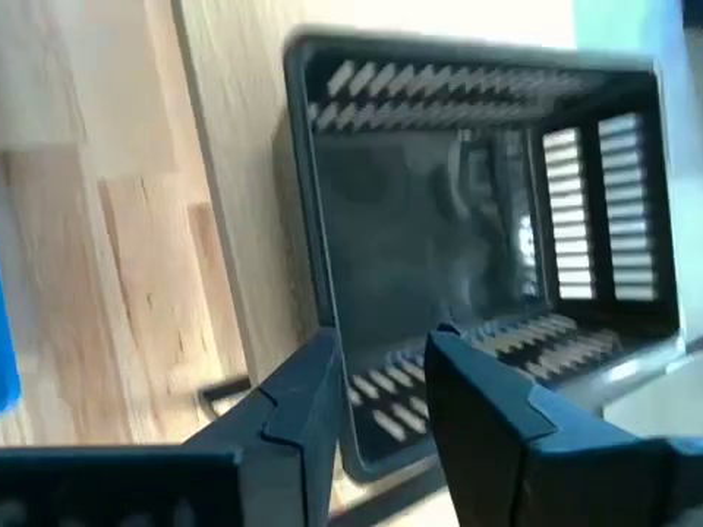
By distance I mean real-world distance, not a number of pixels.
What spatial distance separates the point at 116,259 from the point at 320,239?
20.0 centimetres

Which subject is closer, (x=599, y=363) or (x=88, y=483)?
(x=88, y=483)

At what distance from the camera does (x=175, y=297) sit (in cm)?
28.7

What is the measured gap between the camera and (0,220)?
0.793 ft

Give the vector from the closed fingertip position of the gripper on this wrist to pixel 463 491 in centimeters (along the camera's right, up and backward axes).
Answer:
(1.1, -2.0, 2.8)

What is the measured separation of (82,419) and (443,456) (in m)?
0.246

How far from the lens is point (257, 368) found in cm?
16.0

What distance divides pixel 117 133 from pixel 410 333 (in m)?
0.206

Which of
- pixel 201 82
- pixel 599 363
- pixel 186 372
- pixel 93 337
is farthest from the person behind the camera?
pixel 186 372

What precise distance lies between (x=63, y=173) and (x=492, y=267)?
232mm

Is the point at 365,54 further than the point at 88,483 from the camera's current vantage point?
Yes

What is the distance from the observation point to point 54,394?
255 millimetres

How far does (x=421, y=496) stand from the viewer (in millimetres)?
148

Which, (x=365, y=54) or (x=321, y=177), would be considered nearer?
(x=365, y=54)

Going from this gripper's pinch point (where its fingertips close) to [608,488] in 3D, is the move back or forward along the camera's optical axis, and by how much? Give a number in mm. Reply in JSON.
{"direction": "back", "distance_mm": 64}

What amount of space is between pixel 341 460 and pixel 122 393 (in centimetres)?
20.3

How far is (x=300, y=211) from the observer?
4.55 inches

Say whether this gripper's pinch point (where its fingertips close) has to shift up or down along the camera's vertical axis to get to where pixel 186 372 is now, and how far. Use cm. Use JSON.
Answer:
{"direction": "down", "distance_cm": 4.9}

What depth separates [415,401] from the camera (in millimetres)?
152

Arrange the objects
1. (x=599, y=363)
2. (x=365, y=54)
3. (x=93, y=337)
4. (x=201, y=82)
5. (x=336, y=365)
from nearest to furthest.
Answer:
(x=336, y=365), (x=365, y=54), (x=201, y=82), (x=599, y=363), (x=93, y=337)

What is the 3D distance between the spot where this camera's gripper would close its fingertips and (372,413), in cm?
4.4

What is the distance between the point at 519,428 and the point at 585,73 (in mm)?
156

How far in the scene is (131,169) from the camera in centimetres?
27.4

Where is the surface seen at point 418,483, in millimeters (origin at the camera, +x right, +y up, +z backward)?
(21, -69, -148)

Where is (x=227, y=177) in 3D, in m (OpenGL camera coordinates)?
(-0.041, 0.028, -0.155)

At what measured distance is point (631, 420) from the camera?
2.070m

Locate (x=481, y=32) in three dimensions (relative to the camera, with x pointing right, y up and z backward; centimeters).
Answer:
(5.7, 10.3, -21.1)
